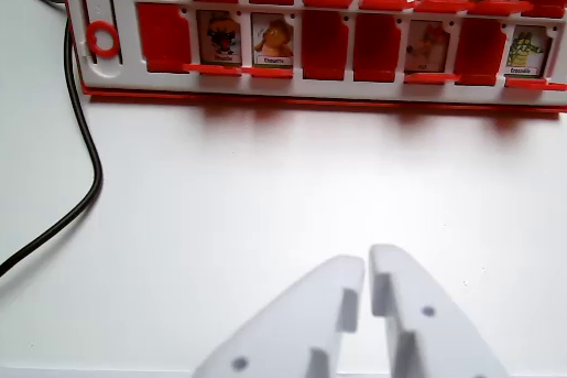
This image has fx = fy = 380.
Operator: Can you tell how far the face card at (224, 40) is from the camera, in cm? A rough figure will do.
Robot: roughly 23 centimeters
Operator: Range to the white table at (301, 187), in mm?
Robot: roughly 230 millimeters
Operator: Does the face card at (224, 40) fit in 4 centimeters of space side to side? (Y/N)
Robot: Y
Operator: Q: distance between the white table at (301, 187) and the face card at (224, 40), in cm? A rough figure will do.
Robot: roughly 10 centimeters
